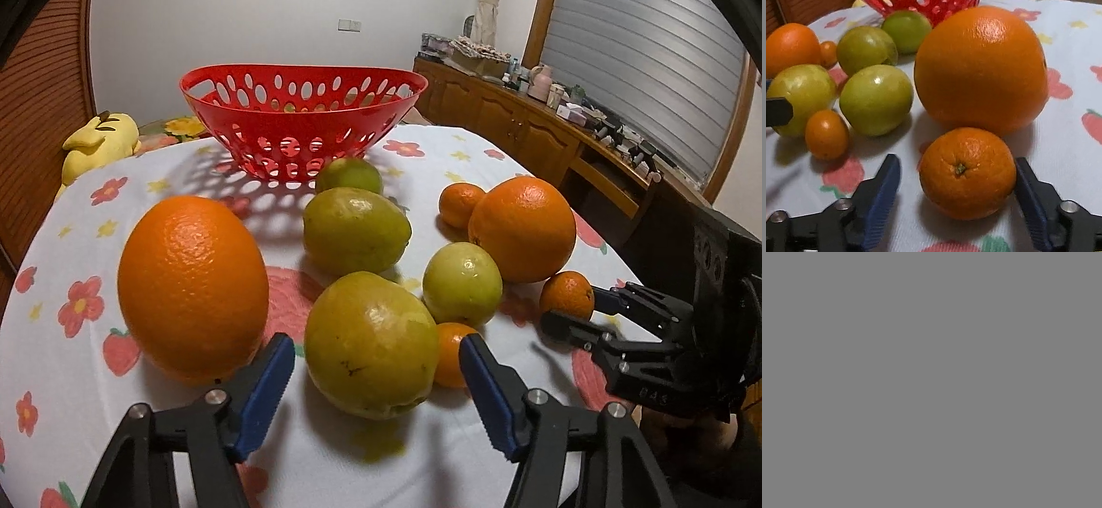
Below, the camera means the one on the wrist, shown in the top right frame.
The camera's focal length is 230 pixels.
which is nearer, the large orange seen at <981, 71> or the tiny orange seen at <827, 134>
The large orange sits closer.
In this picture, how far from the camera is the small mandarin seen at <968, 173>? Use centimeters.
Roughly 9.1 centimeters from the viewpoint.
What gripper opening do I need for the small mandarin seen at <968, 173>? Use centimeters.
Just about 4.3 centimeters.
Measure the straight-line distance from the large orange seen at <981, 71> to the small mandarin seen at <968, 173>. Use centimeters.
~4.6 centimeters
